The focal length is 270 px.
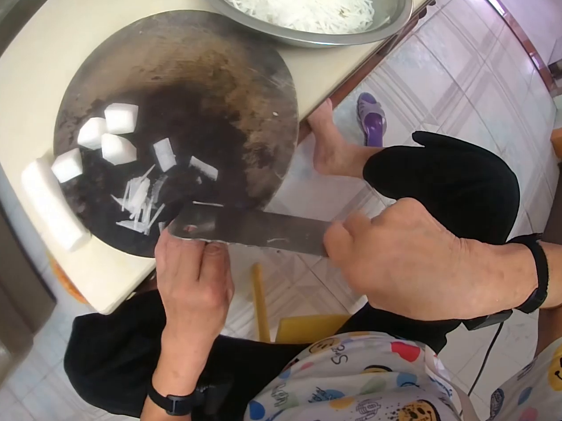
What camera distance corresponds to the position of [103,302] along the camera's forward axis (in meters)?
0.300

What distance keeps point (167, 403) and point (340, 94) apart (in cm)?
72.7

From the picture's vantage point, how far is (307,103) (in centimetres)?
31.6

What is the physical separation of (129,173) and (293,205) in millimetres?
557

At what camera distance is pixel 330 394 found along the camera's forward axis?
0.934ft

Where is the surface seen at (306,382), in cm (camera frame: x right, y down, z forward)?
(4.2, 22.1, 30.1)

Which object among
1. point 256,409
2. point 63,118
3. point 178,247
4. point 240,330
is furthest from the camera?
point 240,330

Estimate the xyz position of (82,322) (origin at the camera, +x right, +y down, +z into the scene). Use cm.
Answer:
(-29.9, 18.0, 31.3)

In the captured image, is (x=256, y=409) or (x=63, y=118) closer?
(x=63, y=118)

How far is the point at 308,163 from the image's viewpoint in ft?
2.583

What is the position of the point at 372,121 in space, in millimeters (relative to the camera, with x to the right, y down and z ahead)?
(297, -274, 795)

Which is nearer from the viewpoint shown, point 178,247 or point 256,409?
point 178,247

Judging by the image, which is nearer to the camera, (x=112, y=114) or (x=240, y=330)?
(x=112, y=114)

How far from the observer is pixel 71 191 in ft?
0.849

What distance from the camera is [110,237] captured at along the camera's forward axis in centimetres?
26.4

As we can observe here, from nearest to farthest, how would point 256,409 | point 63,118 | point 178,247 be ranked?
point 178,247
point 63,118
point 256,409

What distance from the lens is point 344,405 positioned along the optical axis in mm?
238

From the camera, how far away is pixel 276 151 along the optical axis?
0.277 metres

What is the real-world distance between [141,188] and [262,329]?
42.3 cm

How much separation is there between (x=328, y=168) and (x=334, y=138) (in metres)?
0.076

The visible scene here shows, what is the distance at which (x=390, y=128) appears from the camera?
2.625ft

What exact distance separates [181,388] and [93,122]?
312 mm

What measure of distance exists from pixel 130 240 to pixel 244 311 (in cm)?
57.6
